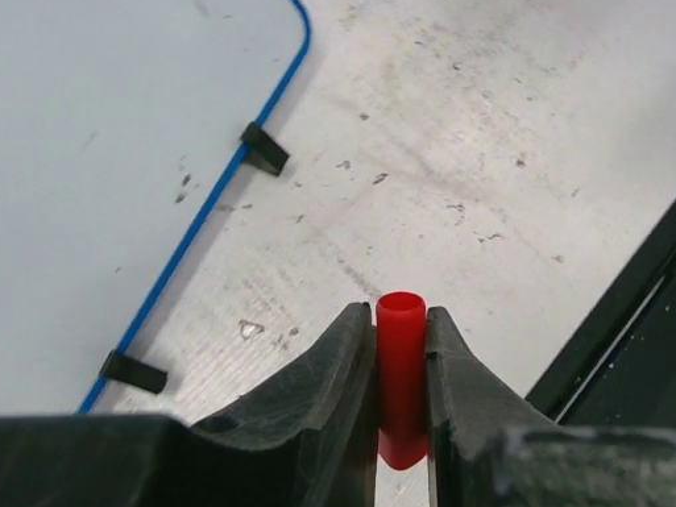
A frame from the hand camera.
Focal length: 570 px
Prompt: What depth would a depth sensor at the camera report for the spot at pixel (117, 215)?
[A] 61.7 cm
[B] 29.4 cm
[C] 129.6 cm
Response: [B]

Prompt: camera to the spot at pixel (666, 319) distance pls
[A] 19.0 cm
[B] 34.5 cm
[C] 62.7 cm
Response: [B]

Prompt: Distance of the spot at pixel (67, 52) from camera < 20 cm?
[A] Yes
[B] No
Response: [B]

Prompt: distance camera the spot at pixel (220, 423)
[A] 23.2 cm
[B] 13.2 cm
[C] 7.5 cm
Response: [C]

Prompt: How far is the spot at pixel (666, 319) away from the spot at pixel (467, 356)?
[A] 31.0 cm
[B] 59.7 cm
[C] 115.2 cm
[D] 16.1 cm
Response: [A]

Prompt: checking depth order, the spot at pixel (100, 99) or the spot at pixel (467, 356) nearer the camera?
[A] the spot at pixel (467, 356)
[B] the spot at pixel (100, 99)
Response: [A]

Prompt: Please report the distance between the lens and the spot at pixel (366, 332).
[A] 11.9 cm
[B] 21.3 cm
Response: [A]

